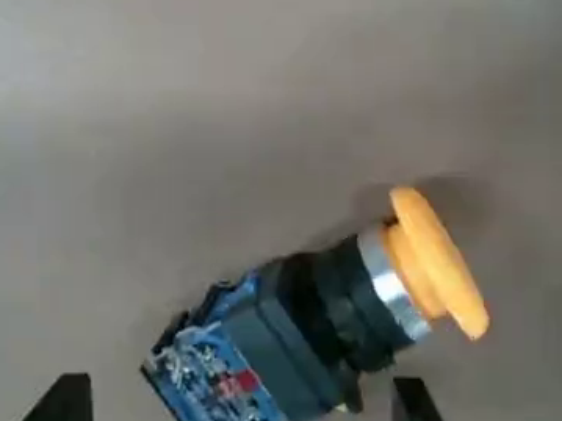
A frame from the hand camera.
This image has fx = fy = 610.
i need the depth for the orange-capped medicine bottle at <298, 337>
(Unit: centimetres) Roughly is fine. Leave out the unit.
14

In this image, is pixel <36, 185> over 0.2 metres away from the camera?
Nope

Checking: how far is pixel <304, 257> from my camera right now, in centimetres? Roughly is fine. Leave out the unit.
15

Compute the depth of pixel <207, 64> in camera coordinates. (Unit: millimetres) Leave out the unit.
151

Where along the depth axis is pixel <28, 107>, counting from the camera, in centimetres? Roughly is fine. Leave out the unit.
16

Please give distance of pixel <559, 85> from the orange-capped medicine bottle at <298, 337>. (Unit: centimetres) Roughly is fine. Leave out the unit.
9

